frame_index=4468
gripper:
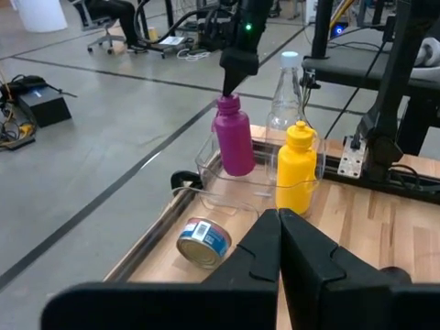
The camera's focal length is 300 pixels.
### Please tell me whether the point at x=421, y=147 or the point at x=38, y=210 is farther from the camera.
the point at x=38, y=210

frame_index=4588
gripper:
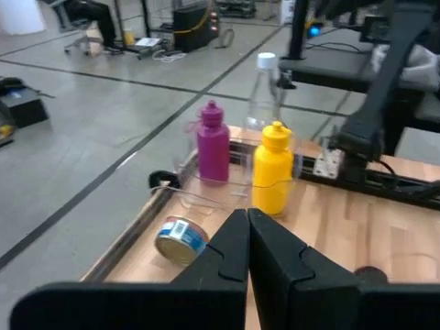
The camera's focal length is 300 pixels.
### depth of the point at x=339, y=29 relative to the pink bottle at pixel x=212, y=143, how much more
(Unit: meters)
about 0.62 m

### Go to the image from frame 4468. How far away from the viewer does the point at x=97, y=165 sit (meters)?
about 2.35 m

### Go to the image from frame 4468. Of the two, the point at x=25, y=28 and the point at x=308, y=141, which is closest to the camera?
the point at x=308, y=141

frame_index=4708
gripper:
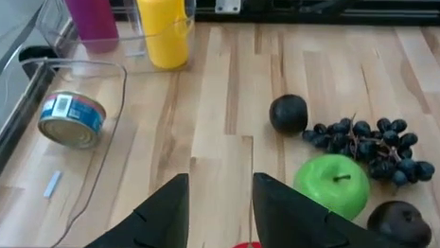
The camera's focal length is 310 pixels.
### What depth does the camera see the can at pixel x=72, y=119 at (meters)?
about 0.38 m

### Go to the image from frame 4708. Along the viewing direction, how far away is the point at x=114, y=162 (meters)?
about 0.43 m

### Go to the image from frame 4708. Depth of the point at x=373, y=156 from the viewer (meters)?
about 0.41 m

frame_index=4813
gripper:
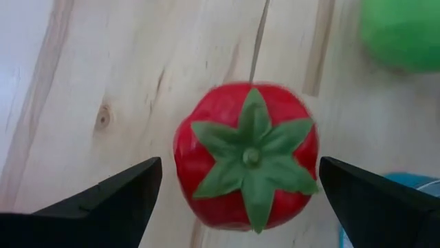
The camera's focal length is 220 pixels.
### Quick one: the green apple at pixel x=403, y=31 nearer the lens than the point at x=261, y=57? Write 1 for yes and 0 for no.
1

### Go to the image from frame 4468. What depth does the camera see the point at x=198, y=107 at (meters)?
about 3.07 m

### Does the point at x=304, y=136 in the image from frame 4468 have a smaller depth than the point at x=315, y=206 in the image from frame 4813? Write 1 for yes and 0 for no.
0

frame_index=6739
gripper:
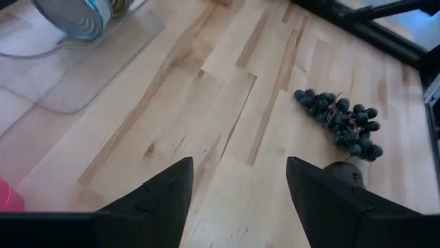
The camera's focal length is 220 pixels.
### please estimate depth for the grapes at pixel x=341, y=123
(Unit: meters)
about 0.35 m

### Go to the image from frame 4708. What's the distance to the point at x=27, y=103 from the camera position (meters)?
about 0.48 m

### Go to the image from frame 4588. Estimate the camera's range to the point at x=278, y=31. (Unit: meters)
about 5.47 m

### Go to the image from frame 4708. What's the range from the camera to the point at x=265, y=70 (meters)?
about 0.54 m

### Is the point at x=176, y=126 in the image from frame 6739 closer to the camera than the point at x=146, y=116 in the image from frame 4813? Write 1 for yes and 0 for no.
0

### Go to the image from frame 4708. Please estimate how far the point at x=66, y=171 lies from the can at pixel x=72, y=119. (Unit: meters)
about 0.09 m

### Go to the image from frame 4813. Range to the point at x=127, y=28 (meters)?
about 0.14 m

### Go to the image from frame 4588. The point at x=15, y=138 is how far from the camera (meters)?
about 2.60 m

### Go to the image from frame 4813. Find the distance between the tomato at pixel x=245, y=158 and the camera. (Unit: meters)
about 0.08 m

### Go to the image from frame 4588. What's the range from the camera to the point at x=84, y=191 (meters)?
about 2.01 m

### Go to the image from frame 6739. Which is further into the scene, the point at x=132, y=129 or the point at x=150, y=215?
the point at x=132, y=129

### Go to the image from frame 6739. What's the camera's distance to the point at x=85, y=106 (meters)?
about 0.27 m

